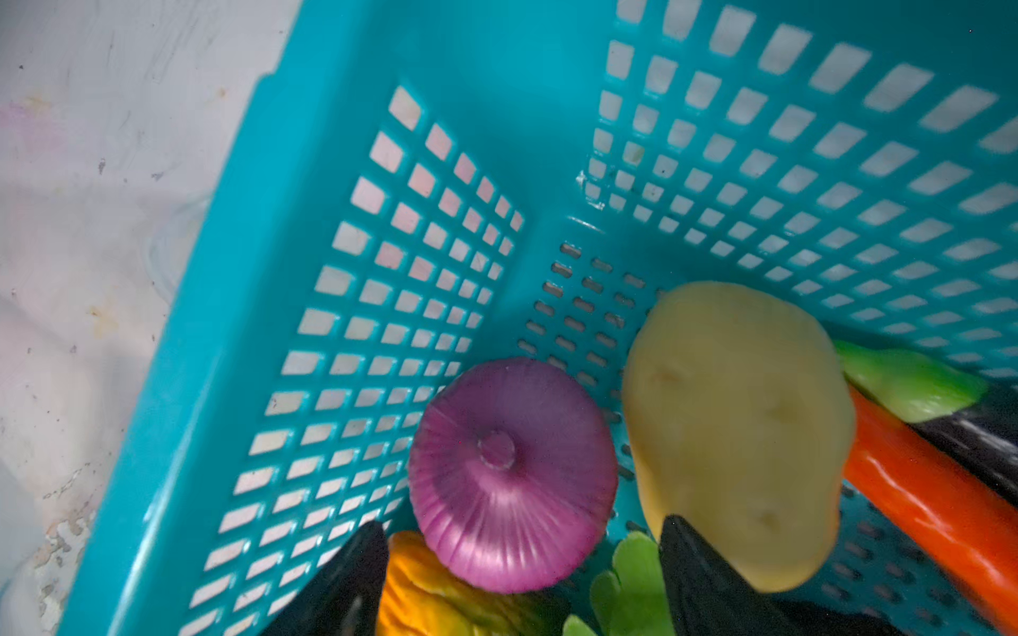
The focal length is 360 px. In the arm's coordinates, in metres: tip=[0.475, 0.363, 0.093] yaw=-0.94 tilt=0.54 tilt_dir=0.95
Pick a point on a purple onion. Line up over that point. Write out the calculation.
Purple onion: at (514, 467)
Spot straight below the gripper: (522, 513)
Offset right in the image ≈ -0.002 m
Offset up in the image ≈ 0.014 m
Image right, in the arm's axes = (cos(yaw), sin(yaw)) = (cos(-0.94), sin(-0.94)) = (0.590, -0.808)
Image up, in the arm's axes = (-sin(yaw), cos(yaw)) = (0.808, 0.590)
Move = offset right × image right + offset up × image up = -0.002 × (0.590, -0.808) + 0.014 × (0.808, 0.590) = (0.010, 0.010) m
Goal = tip + move = (0.475, 0.363) + (0.010, 0.010) = (0.485, 0.373) m
Distance to move = √(0.010² + 0.010²) = 0.014 m
Already lined up (within 0.02 m)? 0.014 < 0.02, so yes
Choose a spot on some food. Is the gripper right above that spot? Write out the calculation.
Food: at (740, 418)
Spot straight below the gripper: (522, 513)
Offset right in the image ≈ 0.061 m
Offset up in the image ≈ 0.029 m
Image right, in the arm's axes = (cos(yaw), sin(yaw)) = (cos(-0.94), sin(-0.94)) = (0.590, -0.808)
Image up, in the arm's axes = (-sin(yaw), cos(yaw)) = (0.808, 0.590)
Move = offset right × image right + offset up × image up = 0.061 × (0.590, -0.808) + 0.029 × (0.808, 0.590) = (0.059, -0.032) m
Goal = tip + move = (0.475, 0.363) + (0.059, -0.032) = (0.534, 0.331) m
Distance to move = √(0.059² + (-0.032)²) = 0.067 m
Lined up (within 0.02 m)? 0.067 ≥ 0.02, so no
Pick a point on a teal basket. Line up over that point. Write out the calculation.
Teal basket: at (493, 168)
Spot straight below the gripper: (522, 513)
Offset right in the image ≈ -0.010 m
Offset up in the image ≈ 0.103 m
Image right, in the arm's axes = (cos(yaw), sin(yaw)) = (cos(-0.94), sin(-0.94)) = (0.590, -0.808)
Image up, in the arm's axes = (-sin(yaw), cos(yaw)) = (0.808, 0.590)
Move = offset right × image right + offset up × image up = -0.010 × (0.590, -0.808) + 0.103 × (0.808, 0.590) = (0.077, 0.069) m
Goal = tip + move = (0.475, 0.363) + (0.077, 0.069) = (0.552, 0.432) m
Distance to move = √(0.077² + 0.069²) = 0.103 m
Already lined up (within 0.02 m)? 0.103 ≥ 0.02, so no
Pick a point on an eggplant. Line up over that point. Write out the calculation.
Eggplant: at (935, 389)
Spot straight below the gripper: (522, 513)
Offset right in the image ≈ 0.134 m
Offset up in the image ≈ 0.034 m
Image right, in the arm's axes = (cos(yaw), sin(yaw)) = (cos(-0.94), sin(-0.94)) = (0.590, -0.808)
Image up, in the arm's axes = (-sin(yaw), cos(yaw)) = (0.808, 0.590)
Move = offset right × image right + offset up × image up = 0.134 × (0.590, -0.808) + 0.034 × (0.808, 0.590) = (0.107, -0.088) m
Goal = tip + move = (0.475, 0.363) + (0.107, -0.088) = (0.582, 0.275) m
Distance to move = √(0.107² + (-0.088)²) = 0.139 m
Already lined up (within 0.02 m)? 0.139 ≥ 0.02, so no
